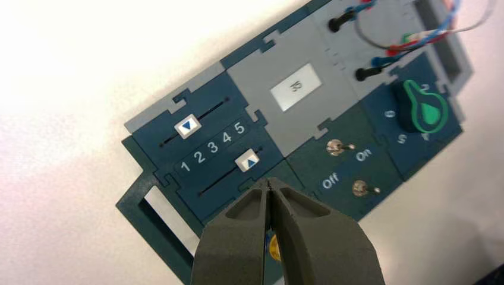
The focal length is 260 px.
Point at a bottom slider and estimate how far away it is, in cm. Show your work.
Pixel: (247, 160)
Endpoints: (238, 167), (255, 154)
Size in pixels = sqrt((255 - 238)^2 + (167 - 154)^2) = 21 px
Real size ≈ 2.0 cm
Distance = focal length * real size / size in pixels = 260 * 2.0 / 21 = 24.8 cm
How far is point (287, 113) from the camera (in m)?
0.25
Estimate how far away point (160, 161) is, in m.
0.23
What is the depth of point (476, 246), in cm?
44.8
